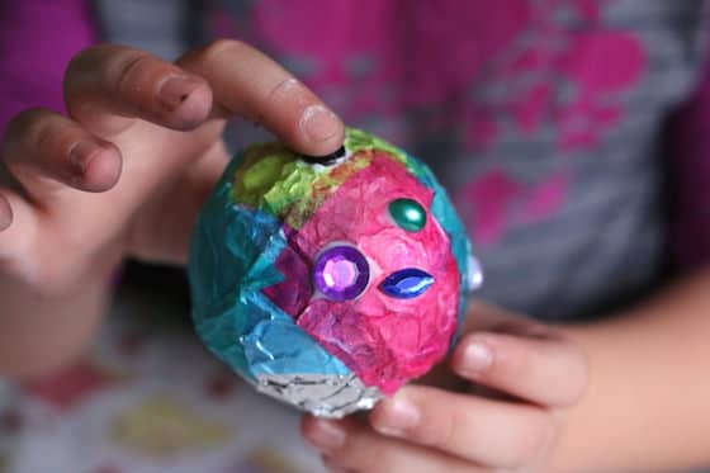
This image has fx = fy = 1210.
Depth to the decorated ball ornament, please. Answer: approx. 26.3 centimetres
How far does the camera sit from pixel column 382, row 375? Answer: approx. 27.9 centimetres
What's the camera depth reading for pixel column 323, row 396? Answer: approx. 28.1 centimetres
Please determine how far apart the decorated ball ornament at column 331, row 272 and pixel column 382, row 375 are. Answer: approx. 3.2 centimetres
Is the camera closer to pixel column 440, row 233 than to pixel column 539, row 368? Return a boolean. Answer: true
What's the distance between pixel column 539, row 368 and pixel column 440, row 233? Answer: approx. 7.0 centimetres
